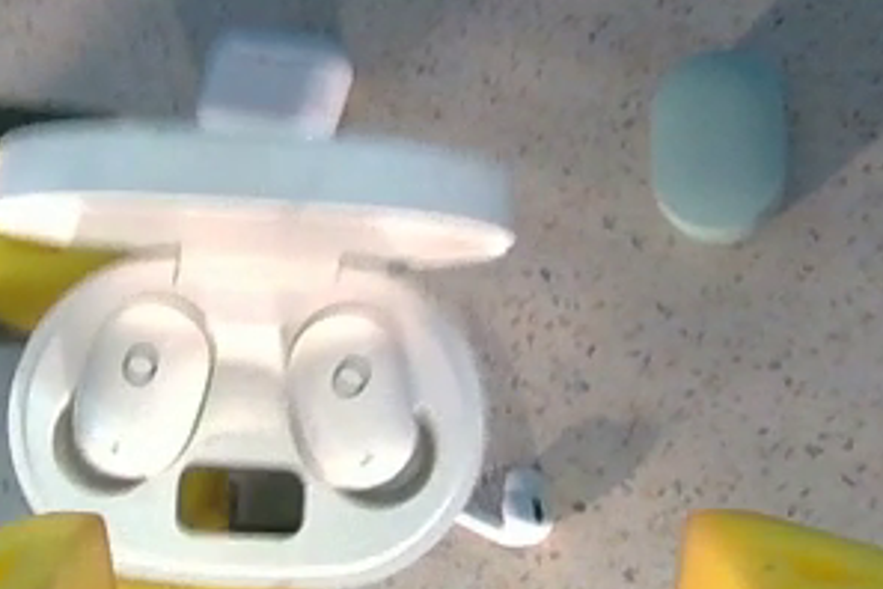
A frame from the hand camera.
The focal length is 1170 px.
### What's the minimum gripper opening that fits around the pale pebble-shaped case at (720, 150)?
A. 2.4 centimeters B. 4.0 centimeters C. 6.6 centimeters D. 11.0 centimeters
B

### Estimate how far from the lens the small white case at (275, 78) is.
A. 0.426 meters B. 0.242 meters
A

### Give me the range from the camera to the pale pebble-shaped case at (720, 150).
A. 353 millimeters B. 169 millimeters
A

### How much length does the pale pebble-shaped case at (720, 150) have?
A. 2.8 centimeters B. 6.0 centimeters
B

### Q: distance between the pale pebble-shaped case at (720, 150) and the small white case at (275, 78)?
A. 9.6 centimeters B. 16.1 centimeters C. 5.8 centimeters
B

